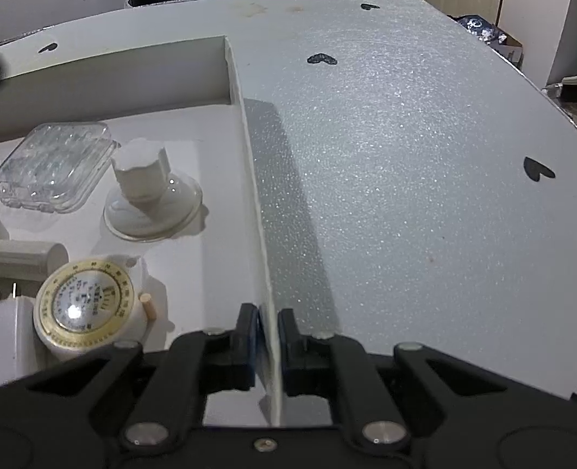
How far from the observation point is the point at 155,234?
0.198 metres

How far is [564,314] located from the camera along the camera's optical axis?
0.166 metres

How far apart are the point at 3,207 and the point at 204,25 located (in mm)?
307

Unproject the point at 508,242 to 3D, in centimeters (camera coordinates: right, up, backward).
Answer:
(12.0, -0.5, -19.8)

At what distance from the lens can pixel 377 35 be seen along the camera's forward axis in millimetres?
382

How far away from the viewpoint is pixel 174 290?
0.586 ft

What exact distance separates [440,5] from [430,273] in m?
2.296

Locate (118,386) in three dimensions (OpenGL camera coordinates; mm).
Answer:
(-32, -29, -68)

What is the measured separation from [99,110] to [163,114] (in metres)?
0.055

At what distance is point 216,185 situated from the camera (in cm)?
22.5

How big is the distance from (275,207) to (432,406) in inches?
6.32

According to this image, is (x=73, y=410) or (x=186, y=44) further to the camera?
(x=186, y=44)

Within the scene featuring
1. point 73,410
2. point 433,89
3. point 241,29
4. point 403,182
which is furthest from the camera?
point 241,29

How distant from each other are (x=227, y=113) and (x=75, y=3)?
1.013 m

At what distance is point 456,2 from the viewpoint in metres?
1.742

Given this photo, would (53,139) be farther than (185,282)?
Yes

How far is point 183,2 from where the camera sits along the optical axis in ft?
1.554

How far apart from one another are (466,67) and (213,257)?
308mm

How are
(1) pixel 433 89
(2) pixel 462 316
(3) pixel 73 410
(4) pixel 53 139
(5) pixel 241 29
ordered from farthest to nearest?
(5) pixel 241 29 → (1) pixel 433 89 → (4) pixel 53 139 → (2) pixel 462 316 → (3) pixel 73 410

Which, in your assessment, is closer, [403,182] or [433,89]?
[403,182]

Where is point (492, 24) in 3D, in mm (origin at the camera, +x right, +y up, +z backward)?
(888, 882, -1406)

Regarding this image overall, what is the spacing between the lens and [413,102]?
0.289 m

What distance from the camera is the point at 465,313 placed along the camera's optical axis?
171 mm
